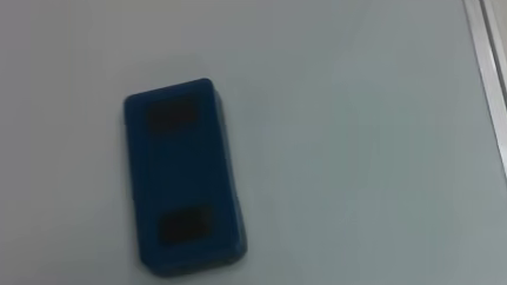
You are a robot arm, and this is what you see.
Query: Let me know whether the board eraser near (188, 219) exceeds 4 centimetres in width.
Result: Yes
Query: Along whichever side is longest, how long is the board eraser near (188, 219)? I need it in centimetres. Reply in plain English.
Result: Looks like 11.1 centimetres.
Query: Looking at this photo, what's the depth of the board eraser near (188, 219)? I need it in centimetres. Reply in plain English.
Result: Looks like 39.1 centimetres.
